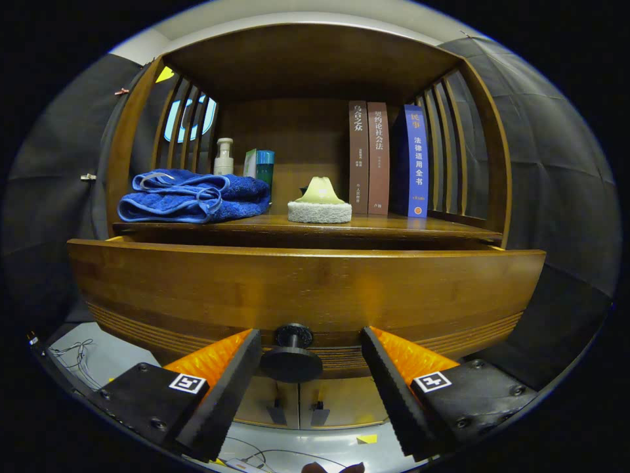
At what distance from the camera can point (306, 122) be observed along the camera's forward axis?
0.494 meters

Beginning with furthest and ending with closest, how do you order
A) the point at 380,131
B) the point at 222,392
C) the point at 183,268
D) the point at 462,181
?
the point at 380,131 → the point at 462,181 → the point at 183,268 → the point at 222,392

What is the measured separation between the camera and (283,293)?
130 millimetres

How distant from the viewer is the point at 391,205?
45.3cm

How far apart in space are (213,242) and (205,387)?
0.173m

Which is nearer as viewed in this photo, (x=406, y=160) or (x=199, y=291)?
(x=199, y=291)

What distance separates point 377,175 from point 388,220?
5.47 inches

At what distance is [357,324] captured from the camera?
0.135 metres

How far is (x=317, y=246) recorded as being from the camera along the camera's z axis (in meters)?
0.206

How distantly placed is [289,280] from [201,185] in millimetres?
183

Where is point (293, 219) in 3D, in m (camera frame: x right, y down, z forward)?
(-0.024, -0.022, 0.237)

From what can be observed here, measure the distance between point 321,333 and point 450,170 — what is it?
0.377 metres

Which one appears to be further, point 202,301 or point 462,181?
point 462,181

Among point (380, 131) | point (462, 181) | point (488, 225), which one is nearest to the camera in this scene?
point (488, 225)

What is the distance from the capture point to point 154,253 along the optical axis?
4.88 inches

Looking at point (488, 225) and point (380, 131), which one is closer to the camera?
point (488, 225)

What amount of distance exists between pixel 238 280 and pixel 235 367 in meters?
0.062

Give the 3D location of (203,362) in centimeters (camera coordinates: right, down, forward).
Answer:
(-5.9, 7.6, 8.3)

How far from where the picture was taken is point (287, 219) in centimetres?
25.8

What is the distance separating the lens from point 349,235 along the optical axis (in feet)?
0.661

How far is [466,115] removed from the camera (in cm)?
60.3

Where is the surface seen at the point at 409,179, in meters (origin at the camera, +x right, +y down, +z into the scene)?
(0.173, -0.122, 0.355)

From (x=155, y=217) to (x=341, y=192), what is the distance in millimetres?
422
